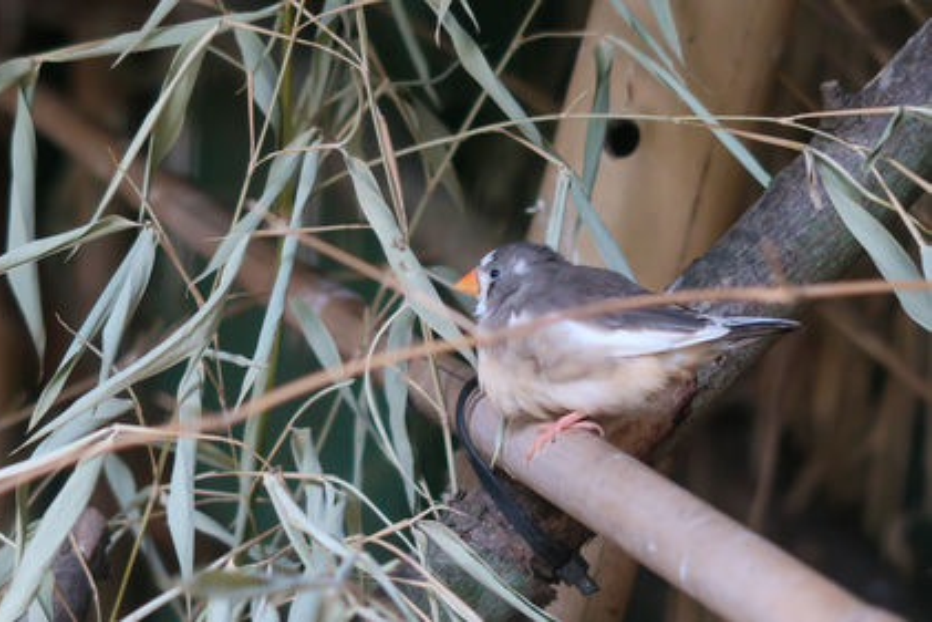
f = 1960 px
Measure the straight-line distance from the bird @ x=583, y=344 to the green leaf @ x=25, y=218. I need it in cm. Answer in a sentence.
The 3D distance between the bird @ x=583, y=344 and the green leaf @ x=25, y=218 comes to 17.1 cm.
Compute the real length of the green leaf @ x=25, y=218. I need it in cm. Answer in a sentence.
Taking its longest dimension, the green leaf @ x=25, y=218 measures about 8.4 cm.
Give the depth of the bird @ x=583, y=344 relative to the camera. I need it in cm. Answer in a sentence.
The depth at the bird @ x=583, y=344 is 54.9 cm.
